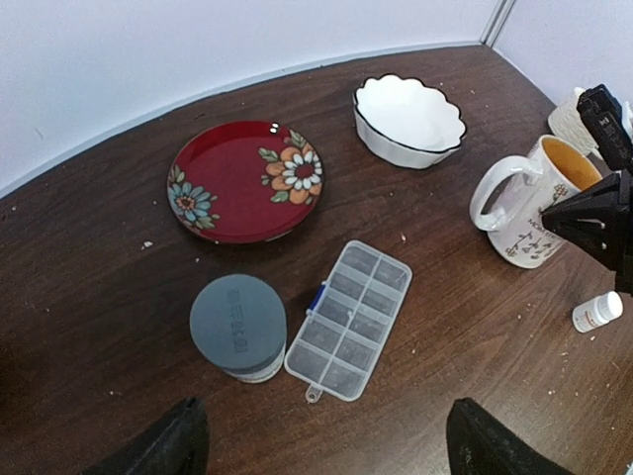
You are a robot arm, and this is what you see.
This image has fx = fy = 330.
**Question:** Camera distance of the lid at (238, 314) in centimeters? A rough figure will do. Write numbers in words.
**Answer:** seventeen centimetres

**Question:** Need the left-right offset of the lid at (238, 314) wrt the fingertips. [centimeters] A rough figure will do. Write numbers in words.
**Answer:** left: five centimetres

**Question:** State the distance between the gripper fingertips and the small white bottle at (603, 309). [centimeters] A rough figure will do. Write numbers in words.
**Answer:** thirty-four centimetres

